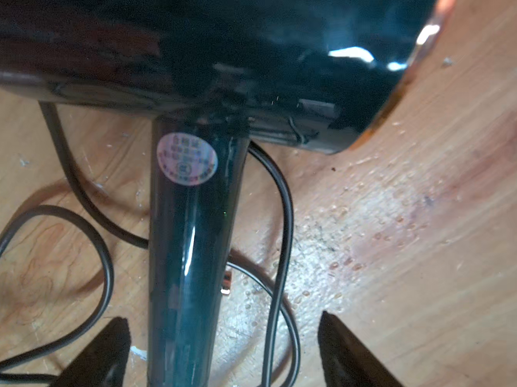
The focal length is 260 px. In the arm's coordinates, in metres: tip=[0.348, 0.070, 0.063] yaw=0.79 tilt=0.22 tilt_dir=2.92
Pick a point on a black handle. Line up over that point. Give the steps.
Black handle: at (190, 256)
Where the gripper would land: (238, 256)
Gap right in the picture ≈ -0.013 m
Gap up in the picture ≈ 0.026 m
Picture right, in the arm's axes = (cos(yaw), sin(yaw)) = (cos(0.79), sin(0.79)) = (0.704, 0.710)
Picture up, in the arm's axes = (-sin(yaw), cos(yaw)) = (-0.710, 0.704)
Move = gap right · picture right + gap up · picture up = -0.013 · (0.704, 0.710) + 0.026 · (-0.710, 0.704) = (-0.028, 0.009) m
Goal = tip + move = (0.348, 0.070) + (-0.028, 0.009) = (0.320, 0.079) m
Distance to move = √((-0.028)² + 0.009²) = 0.029 m
Lined up to begin with (within 0.02 m)? 0.029 ≥ 0.02, so no
